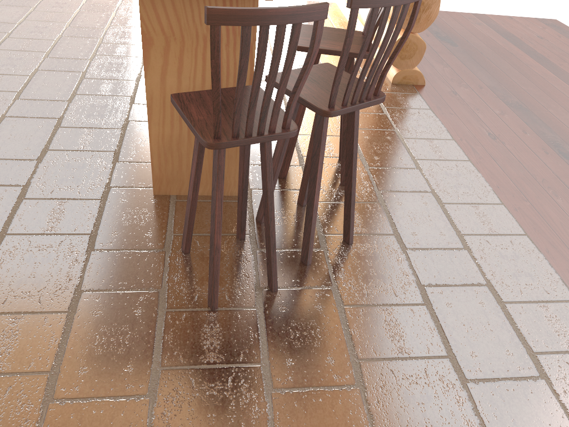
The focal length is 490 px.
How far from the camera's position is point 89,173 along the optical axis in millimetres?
2960

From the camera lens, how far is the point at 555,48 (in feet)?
19.5

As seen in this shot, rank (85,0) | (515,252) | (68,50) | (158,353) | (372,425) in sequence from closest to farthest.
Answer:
(372,425), (158,353), (515,252), (68,50), (85,0)

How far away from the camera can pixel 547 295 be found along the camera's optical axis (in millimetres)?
2520

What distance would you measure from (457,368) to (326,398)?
0.60m

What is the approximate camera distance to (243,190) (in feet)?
7.71

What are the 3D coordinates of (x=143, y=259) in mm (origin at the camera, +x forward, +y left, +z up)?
(2431, 698, -229)

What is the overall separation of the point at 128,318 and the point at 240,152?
880 millimetres

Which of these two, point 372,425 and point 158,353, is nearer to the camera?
point 372,425

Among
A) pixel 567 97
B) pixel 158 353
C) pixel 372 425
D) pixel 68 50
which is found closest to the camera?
pixel 372 425

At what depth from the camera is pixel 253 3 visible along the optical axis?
227 cm

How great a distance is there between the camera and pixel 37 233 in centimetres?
251

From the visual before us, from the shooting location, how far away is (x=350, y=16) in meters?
1.73

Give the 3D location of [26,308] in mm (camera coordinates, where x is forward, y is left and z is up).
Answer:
(2127, 1114, -411)

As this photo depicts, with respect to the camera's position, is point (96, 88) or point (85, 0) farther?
point (85, 0)

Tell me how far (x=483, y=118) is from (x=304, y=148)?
5.65 ft

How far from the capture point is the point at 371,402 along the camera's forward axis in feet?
6.36

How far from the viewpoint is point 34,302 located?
216cm

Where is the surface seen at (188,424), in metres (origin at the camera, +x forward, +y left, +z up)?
(1.79, 0.35, -0.77)

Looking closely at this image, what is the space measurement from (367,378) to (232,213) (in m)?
1.21

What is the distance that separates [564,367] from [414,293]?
71cm

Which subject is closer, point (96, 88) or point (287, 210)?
point (287, 210)

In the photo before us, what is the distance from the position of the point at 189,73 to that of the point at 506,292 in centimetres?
194
